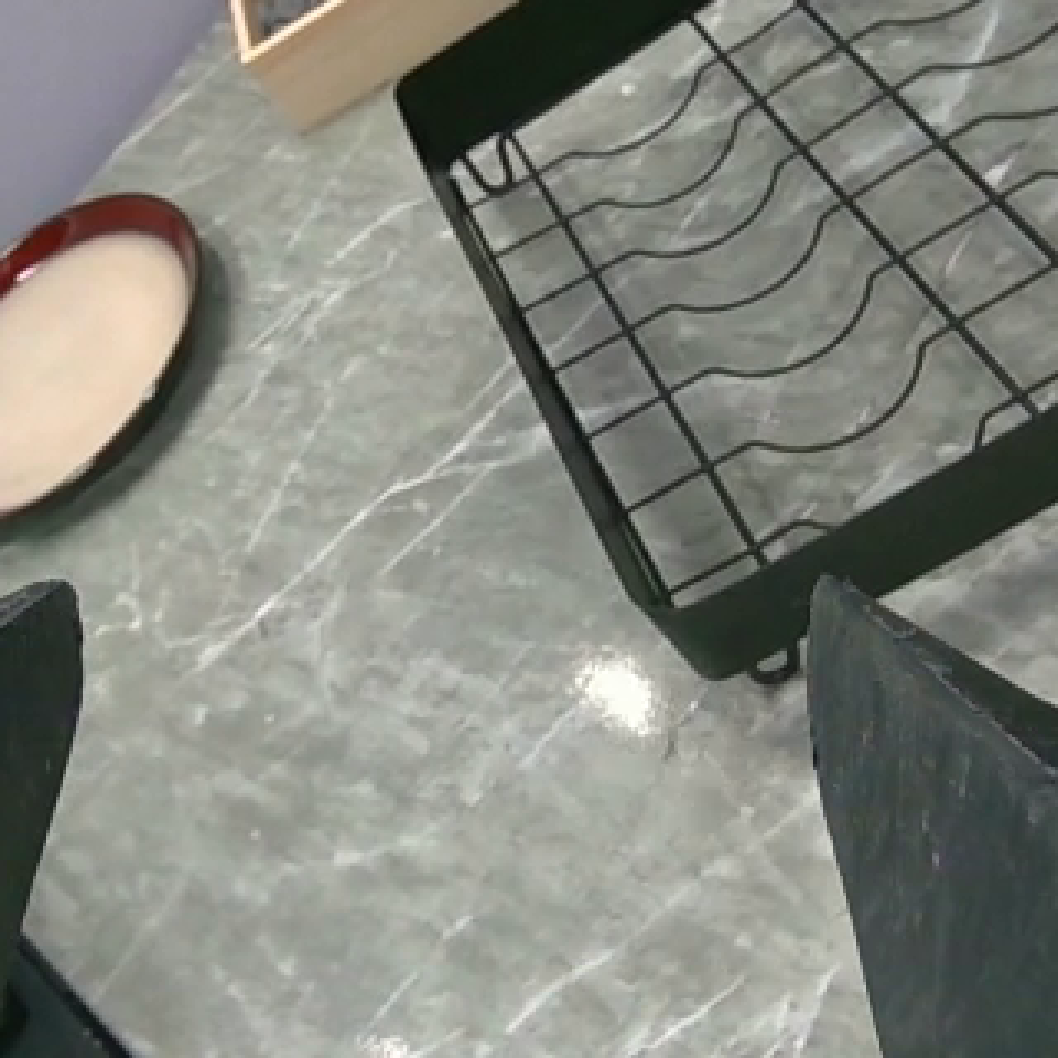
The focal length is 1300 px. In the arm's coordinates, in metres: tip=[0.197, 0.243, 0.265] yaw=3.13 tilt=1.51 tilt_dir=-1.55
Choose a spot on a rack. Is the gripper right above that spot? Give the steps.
Rack: pixel (1046, 100)
Spot straight below the gripper: (946, 1043)
Gap right in the image ≈ 0.097 m
Gap up in the image ≈ 0.302 m
Image right, in the arm's axes = (cos(yaw), sin(yaw)) = (cos(3.13), sin(3.13)) = (-1.000, 0.012)
Image up, in the arm's axes = (-sin(yaw), cos(yaw)) = (-0.012, -1.000)
Move = gap right · image right + gap up · image up = 0.097 · (-1.000, 0.012) + 0.302 · (-0.012, -1.000) = (-0.101, -0.301) m
New position = tip + move = (0.197, 0.243) + (-0.101, -0.301) = (0.096, -0.058) m
Length of the move = √((-0.101)² + (-0.301)²) = 0.317 m
Lined up (within 0.02 m)? 0.317 ≥ 0.02, so no
